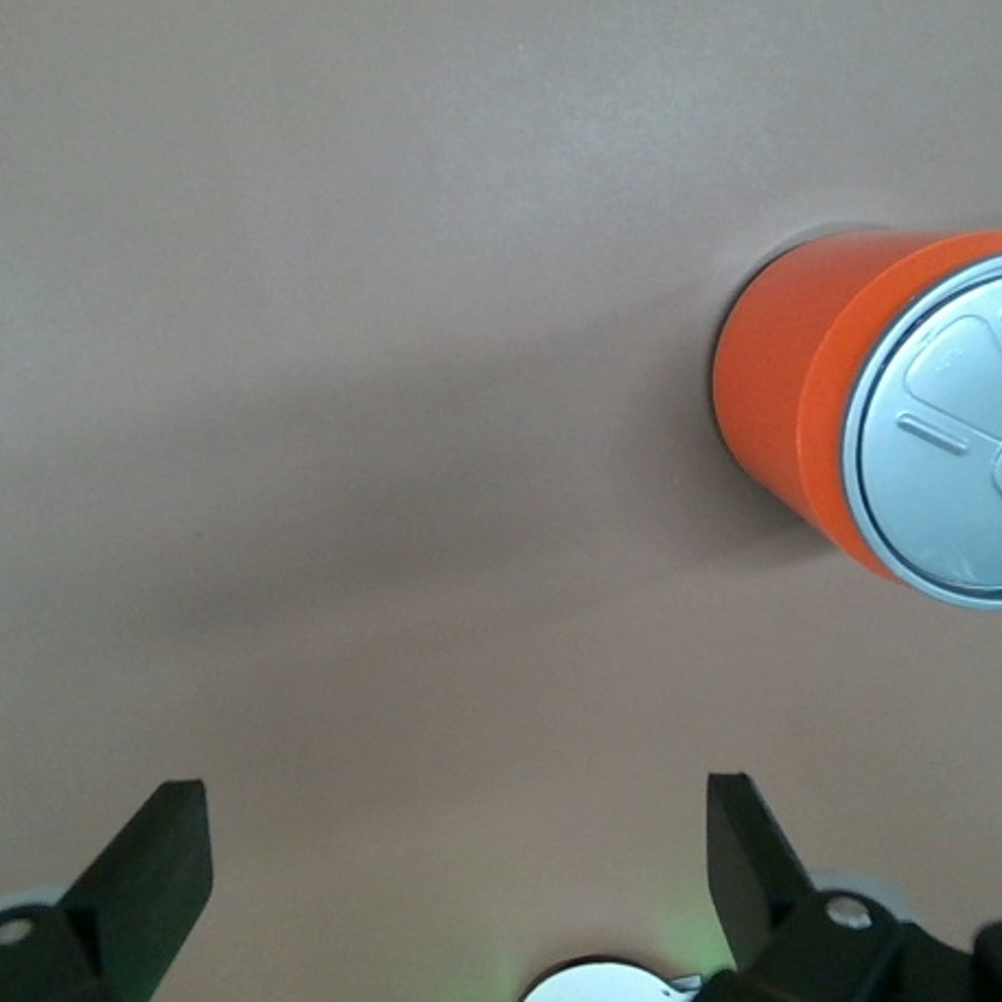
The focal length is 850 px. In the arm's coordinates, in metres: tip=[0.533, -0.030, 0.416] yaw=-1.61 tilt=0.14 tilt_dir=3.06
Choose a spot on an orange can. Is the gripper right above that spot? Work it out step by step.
Orange can: pixel (974, 405)
Going straight down, the gripper lands at: (496, 407)
Offset right in the image ≈ 0.215 m
Offset up in the image ≈ 0.033 m
Image right, in the arm's axes = (cos(yaw), sin(yaw)) = (cos(-1.61), sin(-1.61)) = (-0.039, -0.999)
Image up, in the arm's axes = (-sin(yaw), cos(yaw)) = (0.999, -0.039)
Move = offset right × image right + offset up × image up = 0.215 × (-0.039, -0.999) + 0.033 × (0.999, -0.039) = (0.025, -0.216) m
New position = tip + move = (0.533, -0.030) + (0.025, -0.216) = (0.558, -0.246) m
Distance to move = √(0.025² + (-0.216)²) = 0.217 m
Lined up (within 0.02 m)? 0.217 ≥ 0.02, so no
